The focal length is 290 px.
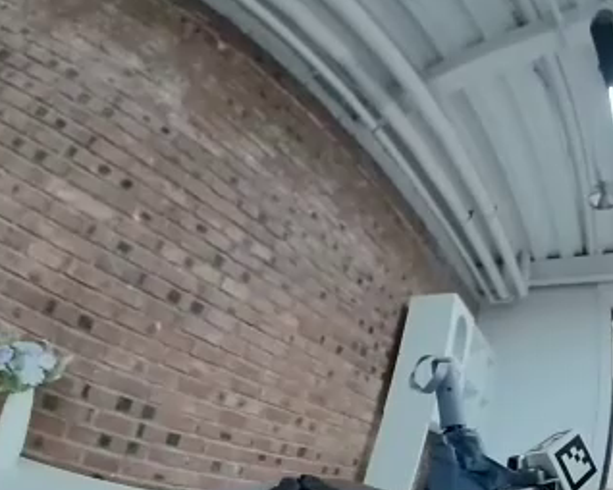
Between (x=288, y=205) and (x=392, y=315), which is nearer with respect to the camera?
(x=288, y=205)

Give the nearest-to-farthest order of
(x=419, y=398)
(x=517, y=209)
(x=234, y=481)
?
(x=234, y=481)
(x=419, y=398)
(x=517, y=209)

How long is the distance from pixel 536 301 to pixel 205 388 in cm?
262.0

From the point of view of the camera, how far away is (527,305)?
2142 millimetres

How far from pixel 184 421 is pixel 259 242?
2.214 ft

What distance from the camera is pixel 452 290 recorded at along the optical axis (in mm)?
2116

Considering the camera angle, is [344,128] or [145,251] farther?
[344,128]

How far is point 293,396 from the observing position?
100.9 cm

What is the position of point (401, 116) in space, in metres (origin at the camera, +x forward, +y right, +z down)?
(1.427, 0.459, -0.639)

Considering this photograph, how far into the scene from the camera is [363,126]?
5.272ft

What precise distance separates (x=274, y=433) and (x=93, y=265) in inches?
32.91

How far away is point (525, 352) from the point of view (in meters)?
1.92

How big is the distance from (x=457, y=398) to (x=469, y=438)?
51 millimetres

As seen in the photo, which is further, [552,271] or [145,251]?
[552,271]

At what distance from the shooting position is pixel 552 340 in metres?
1.84

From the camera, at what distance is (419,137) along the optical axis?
148.0 cm

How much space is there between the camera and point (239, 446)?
81.6 cm

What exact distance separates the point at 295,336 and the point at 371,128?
110.9 centimetres

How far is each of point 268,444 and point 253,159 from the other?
109.4 cm

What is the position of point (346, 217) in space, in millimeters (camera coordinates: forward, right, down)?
(1438, 189, -137)

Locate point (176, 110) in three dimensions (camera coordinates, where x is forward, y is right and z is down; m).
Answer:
(0.991, -0.444, -0.493)

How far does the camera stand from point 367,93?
4.535ft

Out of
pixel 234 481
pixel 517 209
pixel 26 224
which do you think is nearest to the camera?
pixel 26 224
